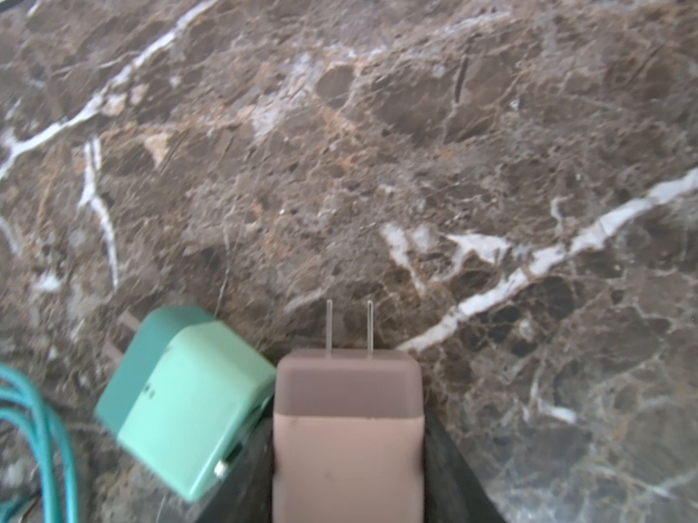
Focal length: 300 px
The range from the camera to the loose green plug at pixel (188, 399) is 10 cm.
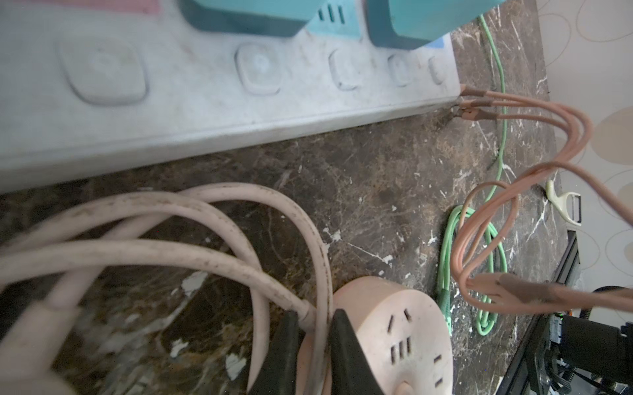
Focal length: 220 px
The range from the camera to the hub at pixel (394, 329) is 11 cm.
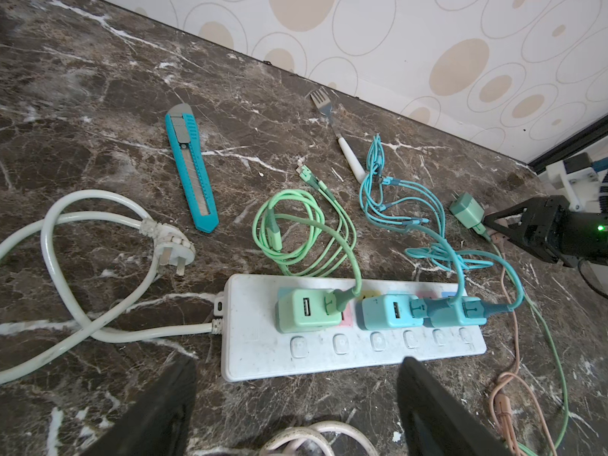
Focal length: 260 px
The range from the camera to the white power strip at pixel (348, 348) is 23 cm.
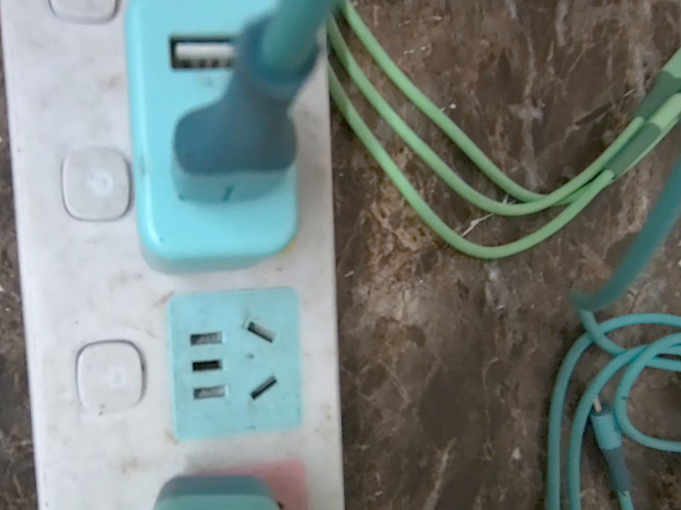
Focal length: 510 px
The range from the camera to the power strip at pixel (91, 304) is 11 cm.
